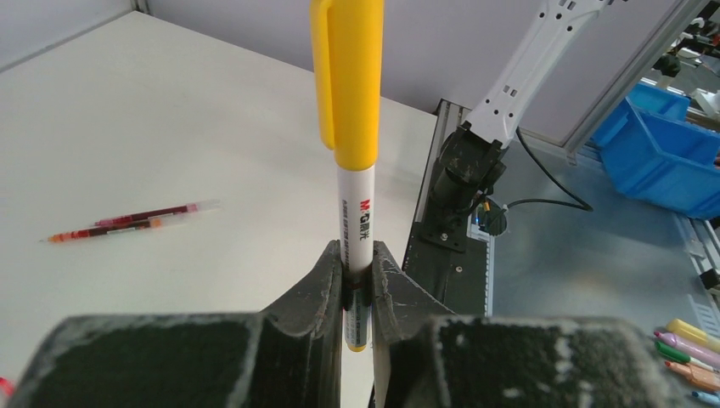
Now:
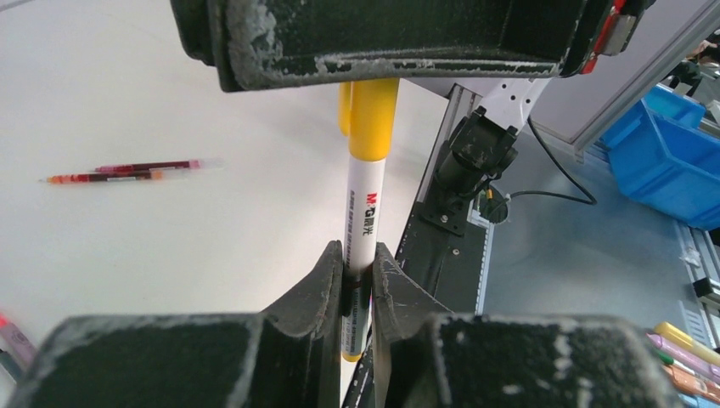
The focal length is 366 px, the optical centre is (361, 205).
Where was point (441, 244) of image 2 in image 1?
[444, 263]
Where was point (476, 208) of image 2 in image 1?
[475, 222]
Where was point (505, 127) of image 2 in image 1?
[490, 141]
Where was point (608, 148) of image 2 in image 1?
[599, 147]
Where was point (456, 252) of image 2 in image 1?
[459, 269]
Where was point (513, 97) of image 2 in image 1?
[496, 111]
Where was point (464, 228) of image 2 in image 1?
[464, 244]
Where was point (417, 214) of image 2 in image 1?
[416, 235]
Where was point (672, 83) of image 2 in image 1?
[654, 77]
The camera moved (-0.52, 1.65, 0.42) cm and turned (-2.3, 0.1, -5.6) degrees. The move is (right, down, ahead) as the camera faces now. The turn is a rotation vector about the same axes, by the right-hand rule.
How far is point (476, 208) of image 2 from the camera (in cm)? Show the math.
In image 1: (475, 222)
Lens distortion: small
Corrected for the turn = (475, 222) rotated by (2.3, -0.1, 5.6) degrees = (473, 218)
Shift in y = 218 - 208 = 10 px
Pixels from centre = 218 - 205 = 13 px
Depth = (focal length × move down - pixels from centre × move ahead) / shift = (366 × 1.65 - 13 × 0.42) / 10 = (603.9 - 5.46) / 10 = 598.44 / 10 = 59.8 cm
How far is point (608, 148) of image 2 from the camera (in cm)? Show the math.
In image 1: (599, 147)
Lens distortion: small
Corrected for the turn = (599, 147) rotated by (2.3, -0.1, 5.6) degrees = (605, 156)
Shift in y = 156 - 148 = 8 px, too small to triangulate
Depth ≈ 80.9 cm
